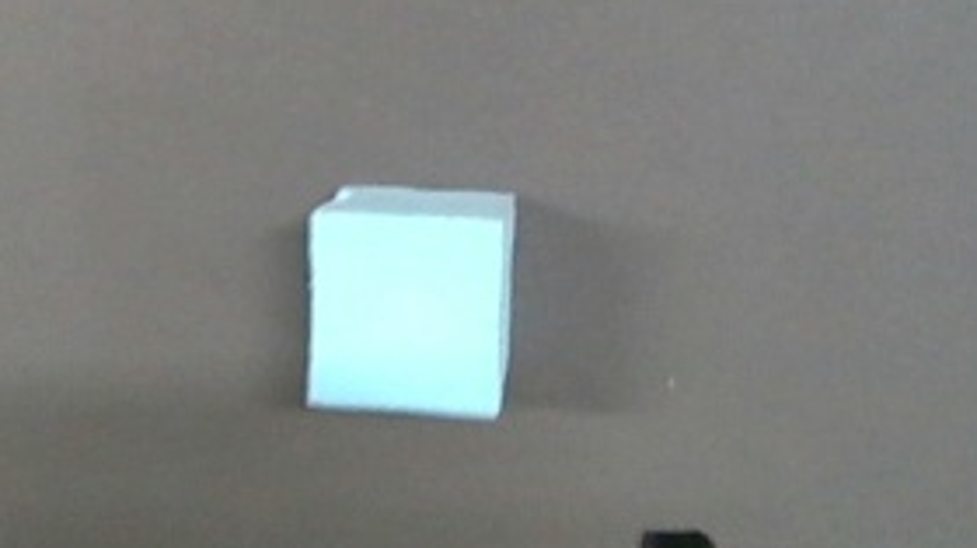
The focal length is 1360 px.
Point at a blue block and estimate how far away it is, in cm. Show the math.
Position in the image: (409, 263)
Opposite edges: (312, 297), (507, 306)
Span in pixels = √((507 - 312)² + (306 - 297)²) = 195 px
Actual span ≈ 5.9 cm
Depth = focal length × actual span / span in pixels = 1360 × 5.9 / 195 = 41.1 cm
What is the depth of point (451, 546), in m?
0.465
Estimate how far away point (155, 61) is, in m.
0.472
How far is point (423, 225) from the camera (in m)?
0.403
